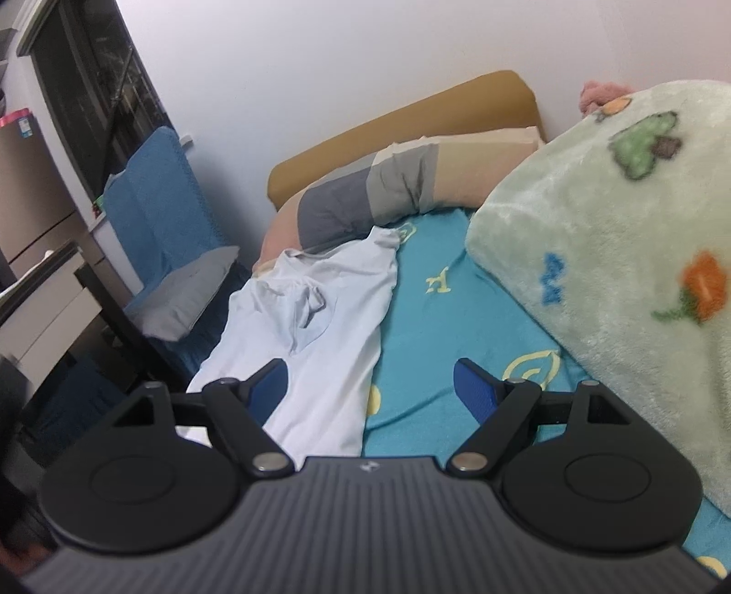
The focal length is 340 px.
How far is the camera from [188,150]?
114.6 centimetres

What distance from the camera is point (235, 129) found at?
1058 mm

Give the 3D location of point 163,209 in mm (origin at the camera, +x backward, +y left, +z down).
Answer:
(-1064, 770, -286)

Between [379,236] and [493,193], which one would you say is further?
[379,236]

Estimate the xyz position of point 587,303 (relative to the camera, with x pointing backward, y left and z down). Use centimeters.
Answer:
(-24.0, -17.6, 1.3)

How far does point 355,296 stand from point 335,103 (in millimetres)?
773

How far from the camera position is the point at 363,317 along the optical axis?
418 mm

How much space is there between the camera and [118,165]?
1285mm

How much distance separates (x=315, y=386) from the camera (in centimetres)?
36.2

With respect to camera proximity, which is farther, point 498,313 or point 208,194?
point 208,194

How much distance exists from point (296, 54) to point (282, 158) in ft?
1.211

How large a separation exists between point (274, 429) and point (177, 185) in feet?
3.324

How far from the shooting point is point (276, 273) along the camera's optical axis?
597mm

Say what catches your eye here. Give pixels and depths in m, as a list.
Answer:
- teal sheet (457,320): 0.381 m
- thick fleecy mint blanket (617,251): 0.209 m
- padded mustard headboard (411,119): 0.845 m
- pale shirt (320,311): 0.441 m
- long bolster (389,192): 0.627 m

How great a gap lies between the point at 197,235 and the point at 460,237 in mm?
934

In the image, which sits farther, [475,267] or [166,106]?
[166,106]

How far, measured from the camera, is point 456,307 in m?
0.401

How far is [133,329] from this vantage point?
0.755 meters
